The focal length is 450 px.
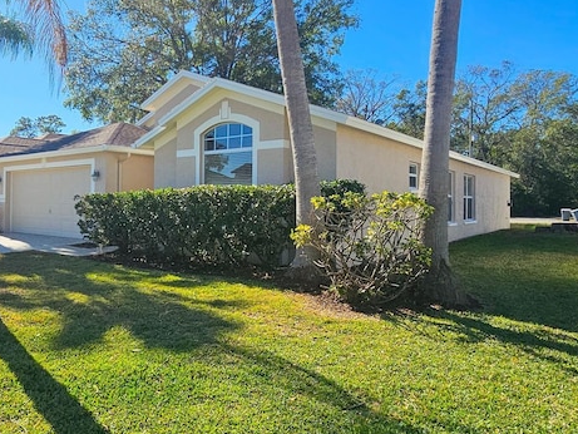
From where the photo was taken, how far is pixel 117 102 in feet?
81.0

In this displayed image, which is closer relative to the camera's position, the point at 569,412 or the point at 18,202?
the point at 569,412

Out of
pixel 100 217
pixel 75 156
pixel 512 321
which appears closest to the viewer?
pixel 512 321

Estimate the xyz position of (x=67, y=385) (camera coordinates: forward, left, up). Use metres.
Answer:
(3.70, 1.93, -1.46)

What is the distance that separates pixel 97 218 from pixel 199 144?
343 centimetres

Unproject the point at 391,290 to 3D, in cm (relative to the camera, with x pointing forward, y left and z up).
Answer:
(686, -154, -111)

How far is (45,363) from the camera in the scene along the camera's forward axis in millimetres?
4197

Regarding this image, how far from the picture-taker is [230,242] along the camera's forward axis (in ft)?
30.2

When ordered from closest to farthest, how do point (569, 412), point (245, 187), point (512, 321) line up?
point (569, 412) → point (512, 321) → point (245, 187)

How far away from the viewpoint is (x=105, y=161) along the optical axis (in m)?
14.8

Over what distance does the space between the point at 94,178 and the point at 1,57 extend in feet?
25.7

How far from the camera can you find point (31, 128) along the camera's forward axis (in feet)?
182

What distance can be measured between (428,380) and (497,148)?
138 ft

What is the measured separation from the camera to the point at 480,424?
3295mm

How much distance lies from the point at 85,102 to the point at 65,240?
12946mm

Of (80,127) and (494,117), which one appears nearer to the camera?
(80,127)

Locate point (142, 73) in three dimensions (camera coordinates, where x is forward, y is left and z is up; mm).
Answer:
(24698, 8202, 7990)

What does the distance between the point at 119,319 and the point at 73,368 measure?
1.69m

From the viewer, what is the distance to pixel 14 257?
36.4 ft

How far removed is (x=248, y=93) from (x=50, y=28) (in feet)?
15.0

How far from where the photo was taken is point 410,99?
39862mm

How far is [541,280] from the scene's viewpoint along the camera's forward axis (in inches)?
364
